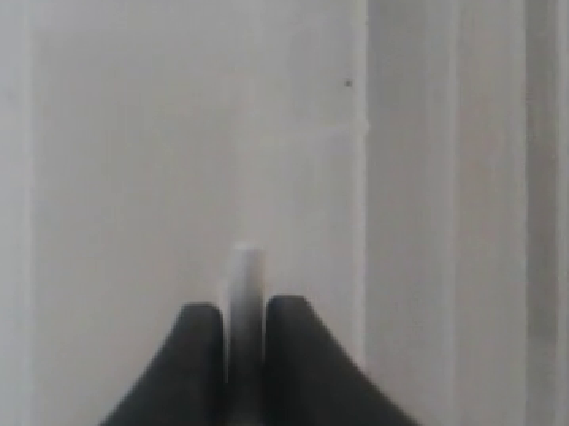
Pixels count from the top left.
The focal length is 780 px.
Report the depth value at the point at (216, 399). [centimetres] 10.3 cm
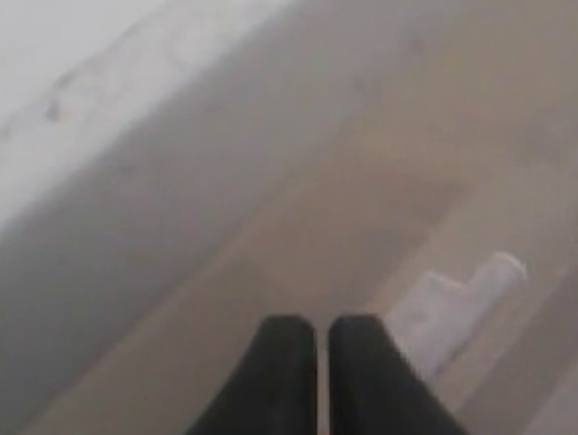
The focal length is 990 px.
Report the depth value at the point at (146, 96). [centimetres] 10.1 cm
